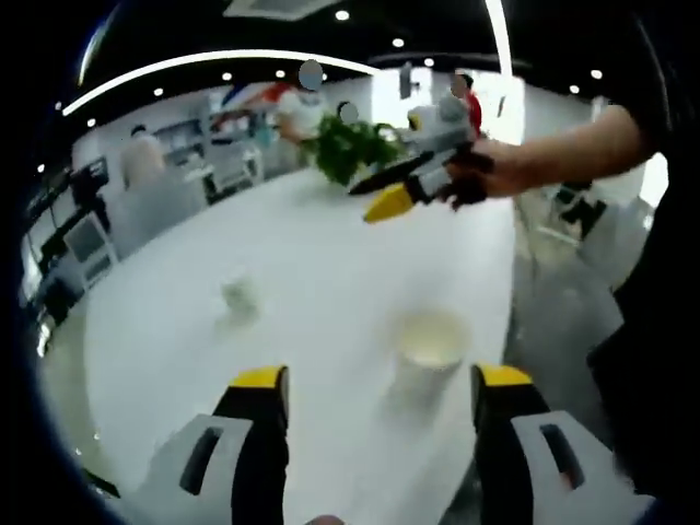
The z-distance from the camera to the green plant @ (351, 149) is 26 in.
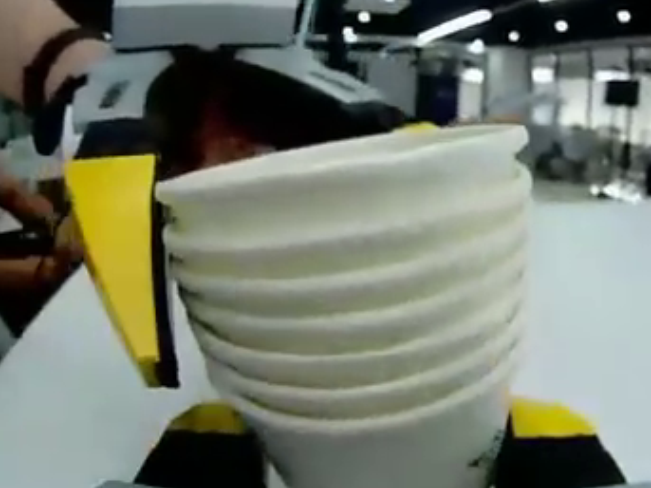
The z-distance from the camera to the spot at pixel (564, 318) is 12 in.
